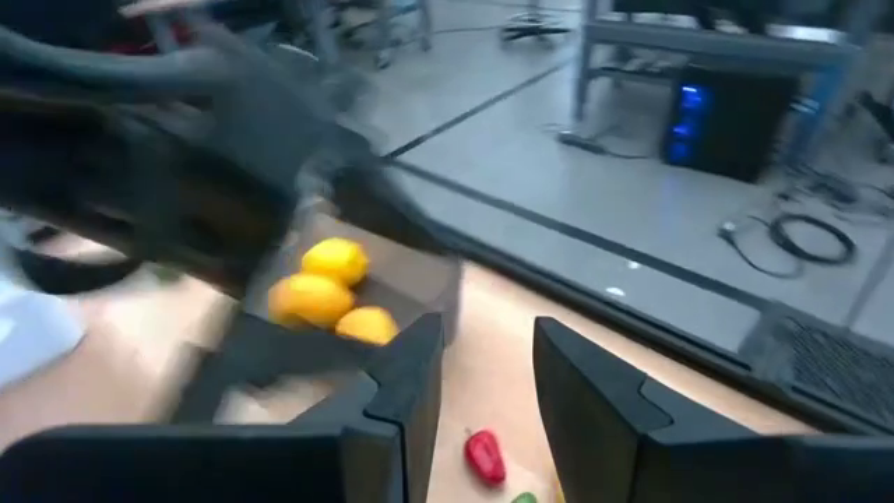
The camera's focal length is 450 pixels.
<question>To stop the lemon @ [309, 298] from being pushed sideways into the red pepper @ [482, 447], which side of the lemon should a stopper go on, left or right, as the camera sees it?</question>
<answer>right</answer>
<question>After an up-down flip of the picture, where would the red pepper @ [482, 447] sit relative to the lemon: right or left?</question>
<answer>right</answer>
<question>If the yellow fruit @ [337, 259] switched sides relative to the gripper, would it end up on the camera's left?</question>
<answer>no</answer>
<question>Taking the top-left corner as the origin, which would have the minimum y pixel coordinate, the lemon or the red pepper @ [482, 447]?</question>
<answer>the lemon</answer>
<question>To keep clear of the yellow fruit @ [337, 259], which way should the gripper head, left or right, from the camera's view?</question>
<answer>right</answer>
